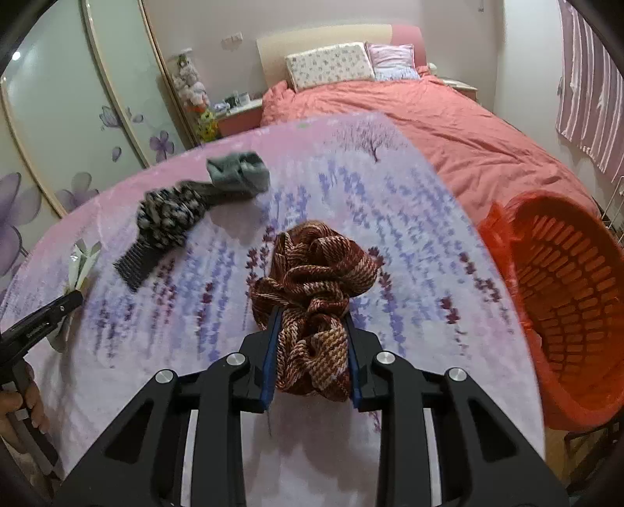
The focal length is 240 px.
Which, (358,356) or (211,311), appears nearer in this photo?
(358,356)

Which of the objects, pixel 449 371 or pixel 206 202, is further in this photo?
pixel 206 202

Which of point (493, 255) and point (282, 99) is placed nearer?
point (493, 255)

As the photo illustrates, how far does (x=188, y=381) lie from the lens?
6.9cm

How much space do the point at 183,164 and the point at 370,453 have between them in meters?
0.457

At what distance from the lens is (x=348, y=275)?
0.118 meters

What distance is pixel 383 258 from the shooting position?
0.533 ft

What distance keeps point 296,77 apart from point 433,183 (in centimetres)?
186.4

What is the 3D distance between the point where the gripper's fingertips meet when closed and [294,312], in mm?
22

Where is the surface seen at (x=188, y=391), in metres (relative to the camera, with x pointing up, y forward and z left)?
(-0.046, 0.063, 0.042)

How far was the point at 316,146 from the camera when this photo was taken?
292 mm

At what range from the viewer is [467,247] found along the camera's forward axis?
0.156m

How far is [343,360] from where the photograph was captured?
8.7cm

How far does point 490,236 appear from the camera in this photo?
167 millimetres

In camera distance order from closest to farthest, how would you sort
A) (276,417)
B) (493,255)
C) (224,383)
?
1. (224,383)
2. (276,417)
3. (493,255)

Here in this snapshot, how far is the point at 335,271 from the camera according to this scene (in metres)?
0.118

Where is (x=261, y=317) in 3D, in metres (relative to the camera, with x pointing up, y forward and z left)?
(-0.035, 0.129, 0.028)

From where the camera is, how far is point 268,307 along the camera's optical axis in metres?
0.123

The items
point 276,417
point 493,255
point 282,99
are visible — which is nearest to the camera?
point 276,417

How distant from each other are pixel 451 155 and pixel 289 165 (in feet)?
2.421

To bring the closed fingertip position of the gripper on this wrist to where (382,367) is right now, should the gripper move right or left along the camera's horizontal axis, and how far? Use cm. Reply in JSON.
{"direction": "right", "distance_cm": 2.2}

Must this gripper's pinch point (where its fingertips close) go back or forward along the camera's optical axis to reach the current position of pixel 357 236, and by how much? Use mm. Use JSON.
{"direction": "forward", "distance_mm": 50}

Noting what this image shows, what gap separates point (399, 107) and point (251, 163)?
4.187 feet

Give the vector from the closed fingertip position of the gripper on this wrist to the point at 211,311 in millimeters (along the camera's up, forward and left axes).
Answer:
(-4, 29, 73)

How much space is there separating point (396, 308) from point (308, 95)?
1.748m

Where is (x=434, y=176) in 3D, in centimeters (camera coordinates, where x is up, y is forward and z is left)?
(8.0, 21.6, -12.5)

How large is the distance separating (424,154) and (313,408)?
2.776 ft
